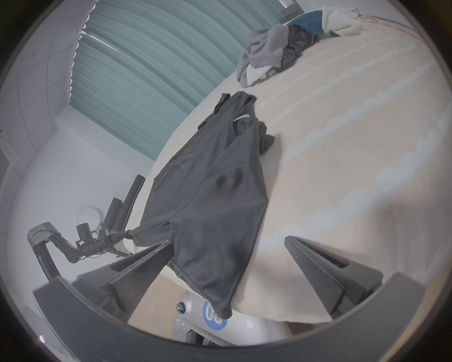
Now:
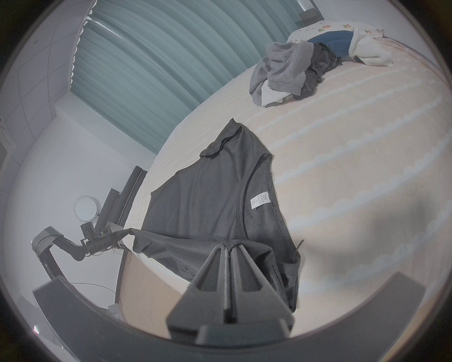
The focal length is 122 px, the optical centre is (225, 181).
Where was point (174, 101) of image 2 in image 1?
[171, 107]
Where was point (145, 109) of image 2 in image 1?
[143, 118]
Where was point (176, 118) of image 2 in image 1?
[174, 124]
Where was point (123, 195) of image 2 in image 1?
[126, 203]
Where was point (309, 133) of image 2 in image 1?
[291, 88]
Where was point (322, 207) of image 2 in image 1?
[314, 131]
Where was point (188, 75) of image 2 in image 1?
[182, 80]
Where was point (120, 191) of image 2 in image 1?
[123, 200]
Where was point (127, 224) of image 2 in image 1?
[126, 228]
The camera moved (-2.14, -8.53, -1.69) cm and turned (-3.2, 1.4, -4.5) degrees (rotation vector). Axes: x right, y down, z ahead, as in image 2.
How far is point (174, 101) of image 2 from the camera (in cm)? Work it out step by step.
Match in image 1: (171, 107)
Lens distortion: too large to triangulate
Depth: about 145.9 cm
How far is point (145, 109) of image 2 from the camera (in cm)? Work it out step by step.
Match in image 1: (143, 118)
Lens distortion: too large to triangulate
Depth: about 155.9 cm
